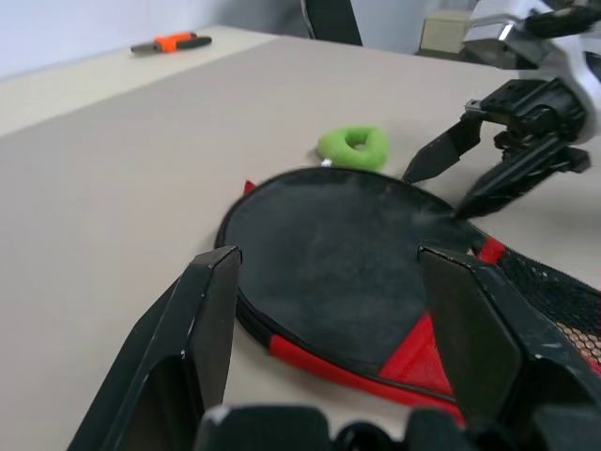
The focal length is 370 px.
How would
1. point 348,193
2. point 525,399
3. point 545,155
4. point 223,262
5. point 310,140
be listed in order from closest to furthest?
point 525,399 → point 223,262 → point 545,155 → point 348,193 → point 310,140

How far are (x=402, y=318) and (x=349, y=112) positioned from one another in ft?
1.009

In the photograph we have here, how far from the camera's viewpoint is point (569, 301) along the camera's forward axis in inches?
8.04

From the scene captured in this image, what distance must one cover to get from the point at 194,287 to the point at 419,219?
221 mm

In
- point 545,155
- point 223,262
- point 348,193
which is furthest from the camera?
point 348,193

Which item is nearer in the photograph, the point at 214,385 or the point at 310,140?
the point at 214,385

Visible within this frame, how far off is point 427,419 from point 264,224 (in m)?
0.211

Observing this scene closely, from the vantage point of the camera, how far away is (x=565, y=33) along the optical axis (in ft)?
0.670

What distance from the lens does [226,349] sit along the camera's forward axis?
0.082 meters

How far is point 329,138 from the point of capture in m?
0.348

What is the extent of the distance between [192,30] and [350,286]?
827 millimetres

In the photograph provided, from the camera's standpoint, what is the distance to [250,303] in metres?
0.202

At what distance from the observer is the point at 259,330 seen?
0.191 metres

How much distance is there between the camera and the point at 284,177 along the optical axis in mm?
300

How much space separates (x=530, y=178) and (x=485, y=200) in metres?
0.028

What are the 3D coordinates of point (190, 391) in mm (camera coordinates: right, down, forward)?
(-18, 27, 63)

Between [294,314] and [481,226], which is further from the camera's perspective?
[481,226]

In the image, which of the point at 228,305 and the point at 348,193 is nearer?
the point at 228,305

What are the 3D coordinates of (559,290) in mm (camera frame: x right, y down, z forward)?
(148, 33, 209)

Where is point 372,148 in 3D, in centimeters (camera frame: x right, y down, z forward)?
(6.7, -7.5, 33.7)

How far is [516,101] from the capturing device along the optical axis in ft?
0.787

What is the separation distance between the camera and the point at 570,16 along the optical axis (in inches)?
7.79
